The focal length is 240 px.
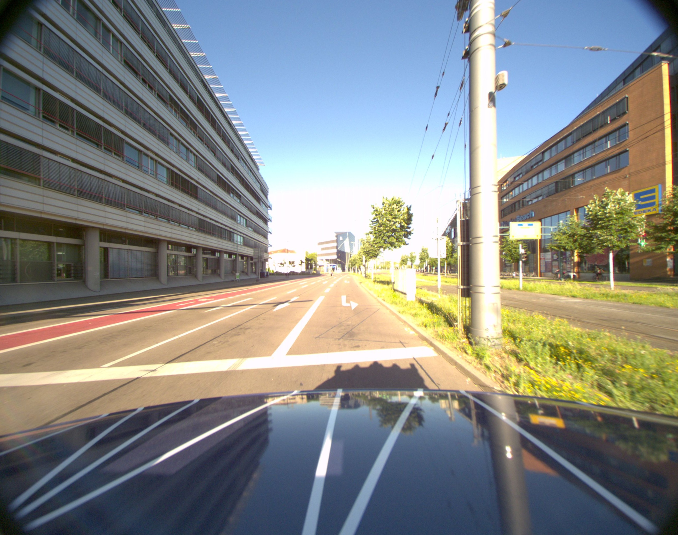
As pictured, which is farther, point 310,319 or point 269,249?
point 269,249

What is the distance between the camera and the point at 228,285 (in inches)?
1103

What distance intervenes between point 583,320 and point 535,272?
45.9 m

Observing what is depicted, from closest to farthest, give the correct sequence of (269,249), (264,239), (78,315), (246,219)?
(78,315), (246,219), (264,239), (269,249)

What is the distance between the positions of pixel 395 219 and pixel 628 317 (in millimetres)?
9976

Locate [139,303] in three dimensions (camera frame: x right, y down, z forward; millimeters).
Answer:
(-11758, 1966, 13967)

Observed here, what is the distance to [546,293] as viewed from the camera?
1567cm

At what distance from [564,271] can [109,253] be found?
51.7 metres

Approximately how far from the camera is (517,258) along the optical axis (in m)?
37.7

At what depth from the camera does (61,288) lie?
515 inches

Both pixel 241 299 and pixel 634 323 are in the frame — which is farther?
pixel 241 299

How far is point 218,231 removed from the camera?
97.5ft

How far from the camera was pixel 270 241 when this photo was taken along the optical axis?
198ft

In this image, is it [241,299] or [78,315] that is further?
[241,299]

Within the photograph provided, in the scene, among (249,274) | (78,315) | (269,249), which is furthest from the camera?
(269,249)

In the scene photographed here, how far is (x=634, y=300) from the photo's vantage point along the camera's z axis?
39.5 ft

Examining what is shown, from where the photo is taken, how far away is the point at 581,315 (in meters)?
9.02

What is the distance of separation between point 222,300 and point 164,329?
743 cm

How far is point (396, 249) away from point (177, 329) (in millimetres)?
11293

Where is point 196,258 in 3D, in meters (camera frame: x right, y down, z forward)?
(-15.80, -1.29, 26.22)

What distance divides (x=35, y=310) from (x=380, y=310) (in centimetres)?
1544

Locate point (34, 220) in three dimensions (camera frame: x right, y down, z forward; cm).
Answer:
(-1511, -245, 1177)

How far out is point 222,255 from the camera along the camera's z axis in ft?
106
